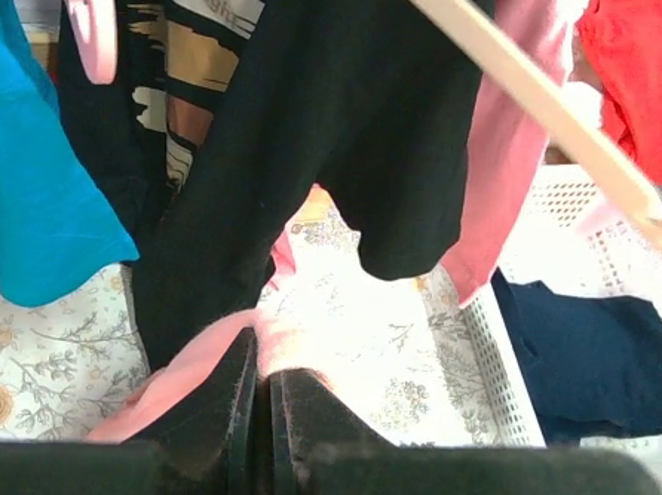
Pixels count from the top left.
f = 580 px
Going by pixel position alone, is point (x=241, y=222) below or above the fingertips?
Point (x=241, y=222) appears above the fingertips in the 2D image.
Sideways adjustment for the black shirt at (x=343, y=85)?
4.1 centimeters to the right, more or less.
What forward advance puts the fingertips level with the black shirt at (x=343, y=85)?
18.1 centimeters more.
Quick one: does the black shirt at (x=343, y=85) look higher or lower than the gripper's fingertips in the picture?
In the picture, the black shirt at (x=343, y=85) appears higher than the gripper's fingertips.
